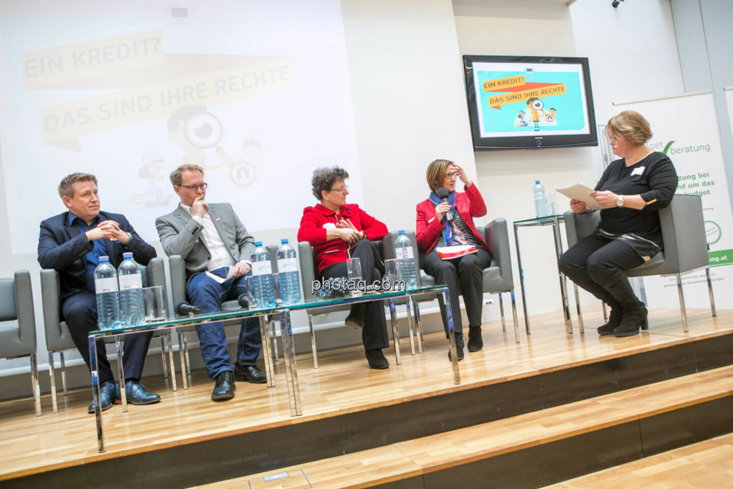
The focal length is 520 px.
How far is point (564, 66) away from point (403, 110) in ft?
5.16

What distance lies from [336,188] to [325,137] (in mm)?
871

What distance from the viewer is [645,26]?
500cm

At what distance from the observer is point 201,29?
138 inches

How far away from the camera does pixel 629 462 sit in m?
1.89

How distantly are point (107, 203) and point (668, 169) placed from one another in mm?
3181

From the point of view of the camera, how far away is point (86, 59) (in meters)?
3.27

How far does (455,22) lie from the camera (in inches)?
169

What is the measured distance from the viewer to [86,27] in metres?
3.29

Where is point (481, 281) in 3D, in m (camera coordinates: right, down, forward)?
(0.63, 0.20, 2.86)

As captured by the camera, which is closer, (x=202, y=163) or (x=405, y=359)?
(x=405, y=359)

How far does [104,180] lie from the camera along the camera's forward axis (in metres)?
3.23

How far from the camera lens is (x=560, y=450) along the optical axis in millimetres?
1808

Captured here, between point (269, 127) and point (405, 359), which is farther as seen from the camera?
point (269, 127)

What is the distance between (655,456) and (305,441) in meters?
1.28

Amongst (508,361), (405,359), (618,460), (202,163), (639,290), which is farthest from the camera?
(639,290)

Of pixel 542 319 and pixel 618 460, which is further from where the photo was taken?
pixel 542 319

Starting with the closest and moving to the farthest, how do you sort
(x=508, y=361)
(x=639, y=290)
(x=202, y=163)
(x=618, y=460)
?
(x=618, y=460) → (x=508, y=361) → (x=202, y=163) → (x=639, y=290)

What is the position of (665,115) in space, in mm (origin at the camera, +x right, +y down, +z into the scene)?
(2572, -1112, 4512)

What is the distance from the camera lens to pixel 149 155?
10.9 feet

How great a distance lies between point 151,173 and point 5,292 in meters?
1.06

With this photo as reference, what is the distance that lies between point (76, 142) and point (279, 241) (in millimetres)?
1376

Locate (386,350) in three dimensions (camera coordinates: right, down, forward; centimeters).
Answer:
(13, 67, 332)
